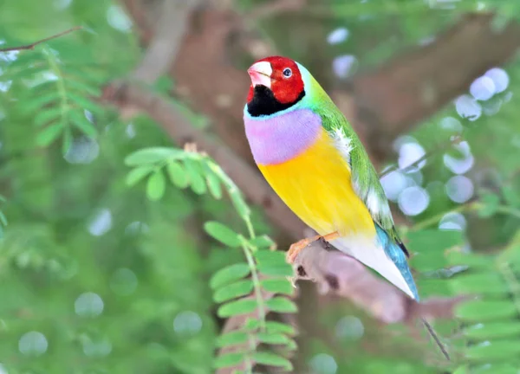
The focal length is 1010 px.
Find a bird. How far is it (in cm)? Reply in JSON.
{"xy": [321, 170], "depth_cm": 39.4}
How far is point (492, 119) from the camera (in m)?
0.566
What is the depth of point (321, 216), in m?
0.408
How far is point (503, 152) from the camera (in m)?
0.569
